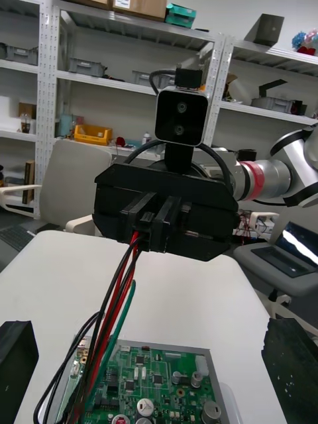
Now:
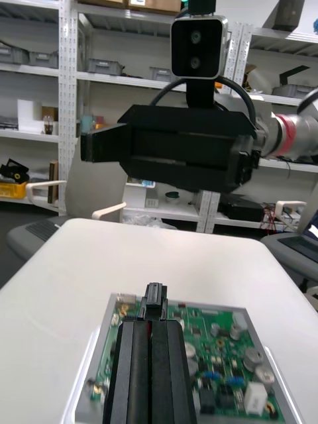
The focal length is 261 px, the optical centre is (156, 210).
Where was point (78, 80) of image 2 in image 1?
[58, 79]
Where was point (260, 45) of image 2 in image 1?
[242, 56]
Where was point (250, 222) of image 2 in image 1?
hidden
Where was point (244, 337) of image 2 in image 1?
[205, 385]
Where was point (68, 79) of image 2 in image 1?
[48, 78]
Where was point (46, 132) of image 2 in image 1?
[23, 131]
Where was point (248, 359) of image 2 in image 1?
[206, 414]
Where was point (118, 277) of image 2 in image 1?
[87, 300]
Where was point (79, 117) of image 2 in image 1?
[58, 116]
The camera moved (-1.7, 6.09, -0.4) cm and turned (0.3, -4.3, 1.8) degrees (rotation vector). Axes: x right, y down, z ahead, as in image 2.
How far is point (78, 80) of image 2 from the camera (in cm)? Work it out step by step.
Match in image 1: (58, 79)
Lens distortion: small
Without the rotation = (58, 79) rotated by (-0.3, 4.3, -1.8) degrees = (76, 87)
Disparity in y = 87 − 80 = 7 px, too small to triangulate
Depth by eye ≈ 246.4 cm
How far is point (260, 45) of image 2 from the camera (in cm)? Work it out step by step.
Match in image 1: (242, 56)
Lens distortion: too large to triangulate
Depth by eye ≈ 249.4 cm
